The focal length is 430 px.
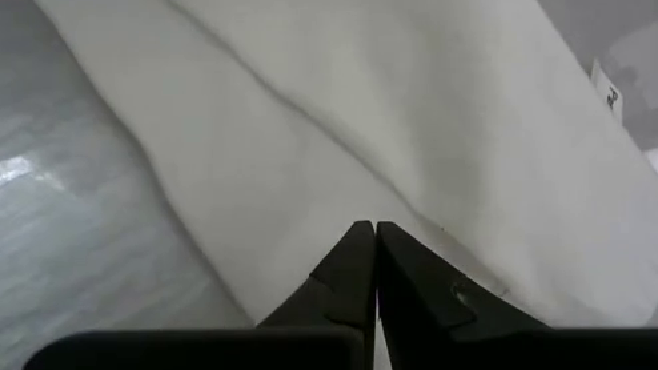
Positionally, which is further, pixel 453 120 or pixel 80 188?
pixel 453 120

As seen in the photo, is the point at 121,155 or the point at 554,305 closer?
the point at 121,155

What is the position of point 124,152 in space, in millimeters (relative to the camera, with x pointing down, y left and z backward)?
(-9, 54, -113)

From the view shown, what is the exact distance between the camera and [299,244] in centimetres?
12.9

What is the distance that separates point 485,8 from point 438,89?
5.0 centimetres

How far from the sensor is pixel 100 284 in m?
0.11

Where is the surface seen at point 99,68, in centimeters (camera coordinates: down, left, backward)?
(-3.1, 6.1, -11.4)

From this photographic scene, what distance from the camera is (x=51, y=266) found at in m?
0.10

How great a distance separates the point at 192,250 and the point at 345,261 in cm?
5.3

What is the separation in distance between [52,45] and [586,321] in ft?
0.72

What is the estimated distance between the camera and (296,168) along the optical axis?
13.4 cm

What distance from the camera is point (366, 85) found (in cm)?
15.4

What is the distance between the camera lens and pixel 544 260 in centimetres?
17.7

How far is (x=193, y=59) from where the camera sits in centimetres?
12.8

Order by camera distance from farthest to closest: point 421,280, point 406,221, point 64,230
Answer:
point 406,221 → point 64,230 → point 421,280

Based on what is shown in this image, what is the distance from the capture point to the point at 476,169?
0.551ft

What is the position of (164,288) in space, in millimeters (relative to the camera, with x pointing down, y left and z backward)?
(27, 42, -112)

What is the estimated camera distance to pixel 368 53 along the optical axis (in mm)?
158

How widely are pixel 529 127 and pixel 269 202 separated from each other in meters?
0.12

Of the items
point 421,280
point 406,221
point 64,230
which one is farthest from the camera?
point 406,221

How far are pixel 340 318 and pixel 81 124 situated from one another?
0.292ft

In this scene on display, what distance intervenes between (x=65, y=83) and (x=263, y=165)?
0.06 m
